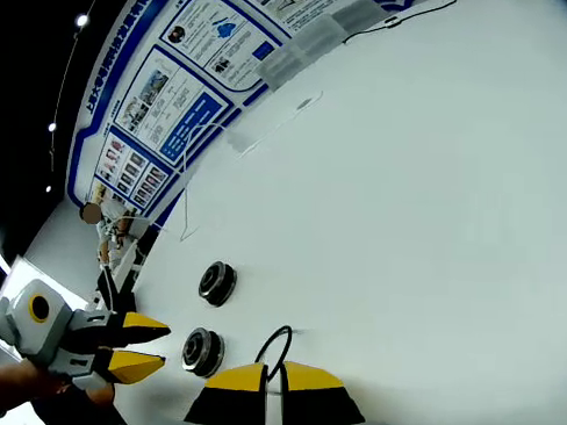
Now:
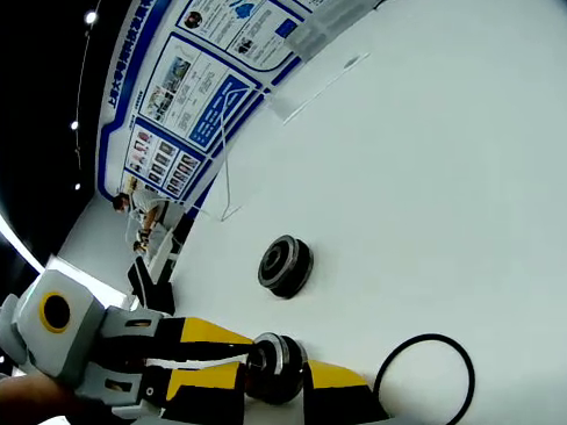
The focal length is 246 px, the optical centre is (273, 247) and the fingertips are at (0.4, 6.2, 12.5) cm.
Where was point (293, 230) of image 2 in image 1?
[229, 255]
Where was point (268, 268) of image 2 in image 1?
[204, 284]
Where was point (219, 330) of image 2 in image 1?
[149, 320]
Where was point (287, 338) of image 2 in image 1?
[213, 333]
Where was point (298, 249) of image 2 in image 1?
[224, 271]
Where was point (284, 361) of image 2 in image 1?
[207, 349]
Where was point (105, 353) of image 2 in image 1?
[71, 341]
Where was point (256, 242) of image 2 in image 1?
[202, 263]
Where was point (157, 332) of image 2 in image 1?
[108, 323]
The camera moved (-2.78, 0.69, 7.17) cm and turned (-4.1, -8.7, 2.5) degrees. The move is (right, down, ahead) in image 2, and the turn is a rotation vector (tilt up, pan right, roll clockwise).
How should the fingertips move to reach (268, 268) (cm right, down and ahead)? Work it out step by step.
Match in image 1: (204, 284)
Lens distortion: too large to triangulate
Depth: about 17.2 cm
Right of the camera = (x - centre x) * depth / focal length = (268 - 273) * 17.2 / 246 = -0.3 cm
Down from the camera = (y - centre y) * depth / focal length = (268 - 247) * 17.2 / 246 = 1.5 cm
Offset = (right, down, depth) - fingertips = (-0.3, 1.5, 17.2) - (0.4, 6.2, 12.5) = (-0.7, -4.7, 4.7) cm
Between the fingers? no
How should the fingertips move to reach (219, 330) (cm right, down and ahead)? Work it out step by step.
Match in image 1: (149, 320)
Lens distortion: too large to triangulate
Depth: about 14.4 cm
Right of the camera: about -3.4 cm
Down from the camera: about 5.1 cm
Offset = (right, down, depth) - fingertips = (-3.4, 5.1, 14.4) - (0.4, 6.2, 12.5) = (-3.8, -1.1, 1.9) cm
Between the fingers? no
